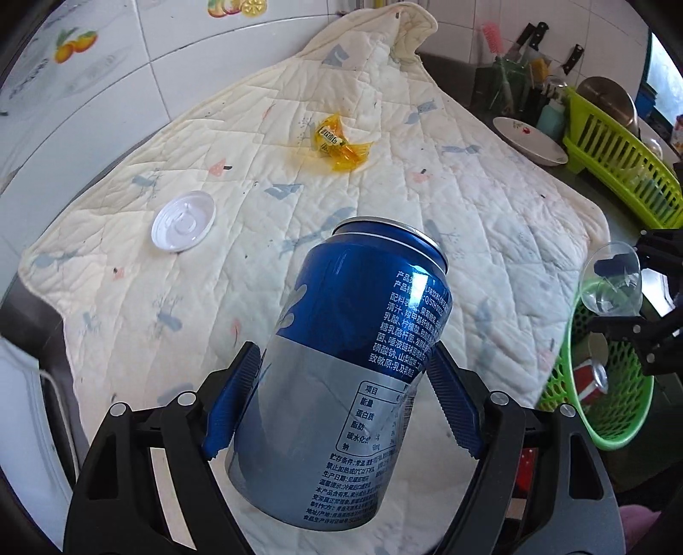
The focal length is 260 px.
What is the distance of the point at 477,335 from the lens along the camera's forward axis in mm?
210

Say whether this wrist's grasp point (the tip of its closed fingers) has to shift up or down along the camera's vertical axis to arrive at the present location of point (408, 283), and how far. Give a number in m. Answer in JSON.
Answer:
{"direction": "up", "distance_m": 0.032}

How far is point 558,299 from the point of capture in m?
0.222

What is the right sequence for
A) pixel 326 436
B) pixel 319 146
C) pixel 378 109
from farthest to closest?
pixel 378 109
pixel 319 146
pixel 326 436

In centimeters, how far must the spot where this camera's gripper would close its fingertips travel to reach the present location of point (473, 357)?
13.5

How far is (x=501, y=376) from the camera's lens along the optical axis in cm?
18.7

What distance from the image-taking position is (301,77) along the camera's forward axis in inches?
12.95

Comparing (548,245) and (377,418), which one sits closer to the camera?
(377,418)

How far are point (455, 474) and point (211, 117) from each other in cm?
49.0

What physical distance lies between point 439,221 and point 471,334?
0.447 feet

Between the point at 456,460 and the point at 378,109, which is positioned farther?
the point at 378,109

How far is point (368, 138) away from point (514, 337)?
0.354 m

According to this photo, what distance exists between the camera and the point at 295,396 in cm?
7.5

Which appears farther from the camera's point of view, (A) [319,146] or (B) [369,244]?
(A) [319,146]

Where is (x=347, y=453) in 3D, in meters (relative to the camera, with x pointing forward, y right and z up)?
(0.068, 0.001, -0.054)

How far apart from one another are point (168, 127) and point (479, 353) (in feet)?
1.442

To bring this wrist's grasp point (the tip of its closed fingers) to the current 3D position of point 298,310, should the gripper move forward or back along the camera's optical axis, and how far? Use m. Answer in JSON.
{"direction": "back", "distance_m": 0.043}

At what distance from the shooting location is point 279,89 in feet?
1.095

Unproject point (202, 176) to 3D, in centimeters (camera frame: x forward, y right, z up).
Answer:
(32.1, -20.3, 14.2)

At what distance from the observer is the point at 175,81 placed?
0.234m

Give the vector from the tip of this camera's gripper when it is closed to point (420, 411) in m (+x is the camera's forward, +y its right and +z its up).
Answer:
(0.048, 0.060, -0.070)

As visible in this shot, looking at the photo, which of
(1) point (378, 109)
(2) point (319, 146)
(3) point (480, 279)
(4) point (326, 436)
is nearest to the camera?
(4) point (326, 436)

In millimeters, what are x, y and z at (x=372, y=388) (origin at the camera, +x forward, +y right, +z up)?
(74, 9, -34)

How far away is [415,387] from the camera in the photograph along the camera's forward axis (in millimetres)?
86

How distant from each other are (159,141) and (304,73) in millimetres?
246

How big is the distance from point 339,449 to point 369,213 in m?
0.261

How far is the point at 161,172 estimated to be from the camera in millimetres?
282
